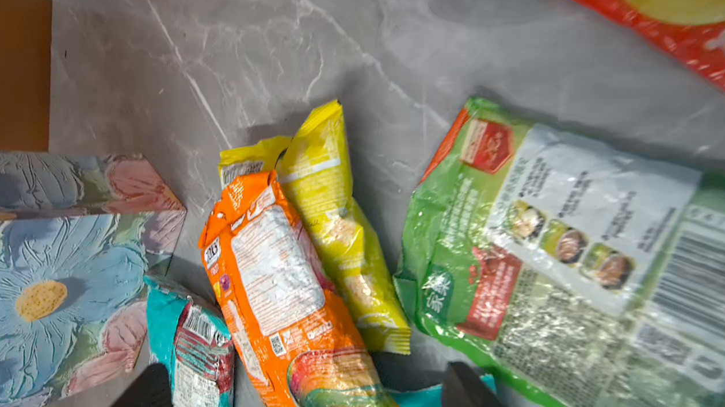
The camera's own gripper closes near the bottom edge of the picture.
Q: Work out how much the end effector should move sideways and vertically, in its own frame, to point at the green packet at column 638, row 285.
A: Right: 13.4cm; down: 2.4cm
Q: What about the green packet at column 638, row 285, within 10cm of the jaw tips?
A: No
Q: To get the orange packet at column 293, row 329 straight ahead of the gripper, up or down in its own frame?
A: Down
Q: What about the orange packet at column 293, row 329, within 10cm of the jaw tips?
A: No
